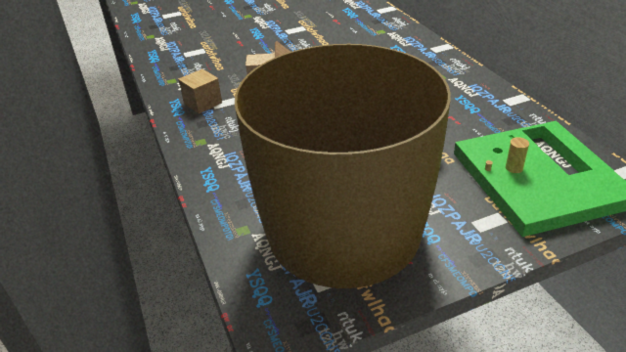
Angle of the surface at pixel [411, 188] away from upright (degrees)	3
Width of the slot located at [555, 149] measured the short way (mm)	40
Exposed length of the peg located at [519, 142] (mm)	45
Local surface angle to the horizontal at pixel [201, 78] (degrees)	0
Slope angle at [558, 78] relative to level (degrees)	90
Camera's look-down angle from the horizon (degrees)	39
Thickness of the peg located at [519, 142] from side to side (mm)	25
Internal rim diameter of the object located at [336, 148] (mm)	235
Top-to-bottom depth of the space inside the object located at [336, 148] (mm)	213
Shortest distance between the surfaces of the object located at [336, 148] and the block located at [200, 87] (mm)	288
